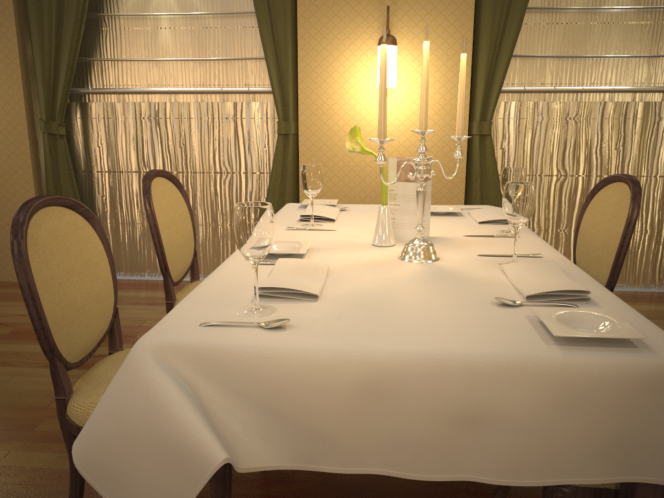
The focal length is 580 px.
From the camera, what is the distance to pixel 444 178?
12.2 feet

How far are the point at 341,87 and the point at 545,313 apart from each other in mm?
2788

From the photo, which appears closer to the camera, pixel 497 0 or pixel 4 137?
pixel 497 0

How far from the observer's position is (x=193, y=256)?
2.49 meters

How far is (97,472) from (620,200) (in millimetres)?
1852

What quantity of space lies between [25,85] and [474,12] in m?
2.97

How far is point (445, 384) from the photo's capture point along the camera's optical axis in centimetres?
100

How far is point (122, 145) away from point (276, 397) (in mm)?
3437

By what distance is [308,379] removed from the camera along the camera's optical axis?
102 cm

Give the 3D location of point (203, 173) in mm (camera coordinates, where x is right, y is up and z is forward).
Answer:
(-897, 529, 4028)

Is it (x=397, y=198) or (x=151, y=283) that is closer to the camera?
(x=397, y=198)

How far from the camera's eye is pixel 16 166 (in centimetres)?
394

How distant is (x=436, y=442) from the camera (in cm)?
103

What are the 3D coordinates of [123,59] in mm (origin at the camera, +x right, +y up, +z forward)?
(-1412, 1280, 3895)

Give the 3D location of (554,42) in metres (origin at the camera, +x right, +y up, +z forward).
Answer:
(1.43, 1.33, 3.70)

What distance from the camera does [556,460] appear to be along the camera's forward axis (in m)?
1.02

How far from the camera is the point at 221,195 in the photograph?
405cm

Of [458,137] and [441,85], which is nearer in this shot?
[458,137]

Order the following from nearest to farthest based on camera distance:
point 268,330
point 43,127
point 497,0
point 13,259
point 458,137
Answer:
point 268,330 → point 13,259 → point 458,137 → point 497,0 → point 43,127

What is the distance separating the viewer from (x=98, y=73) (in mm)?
3982

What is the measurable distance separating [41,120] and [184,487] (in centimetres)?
362

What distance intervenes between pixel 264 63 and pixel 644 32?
2.45 metres

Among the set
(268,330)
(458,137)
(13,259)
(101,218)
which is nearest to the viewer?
(268,330)
